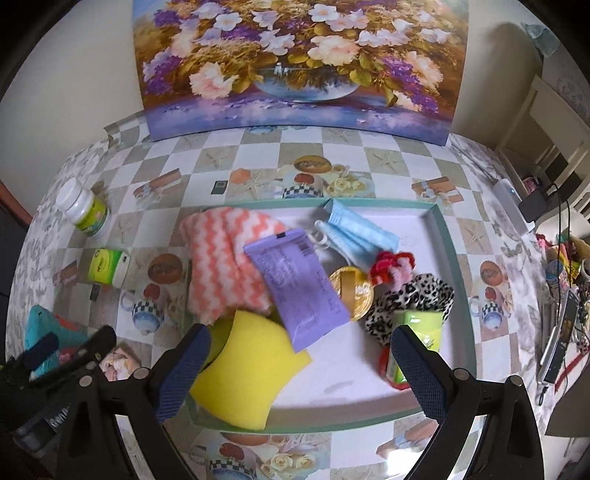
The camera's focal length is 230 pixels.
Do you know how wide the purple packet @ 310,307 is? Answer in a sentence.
To fit around the purple packet @ 310,307, the fingers should spread 5.0 cm.
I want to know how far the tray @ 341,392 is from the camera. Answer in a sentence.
As far as I can tell, the tray @ 341,392 is 19.0 cm from the camera.
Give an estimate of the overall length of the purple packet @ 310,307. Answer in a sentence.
Physically, the purple packet @ 310,307 is about 9.9 cm in length.
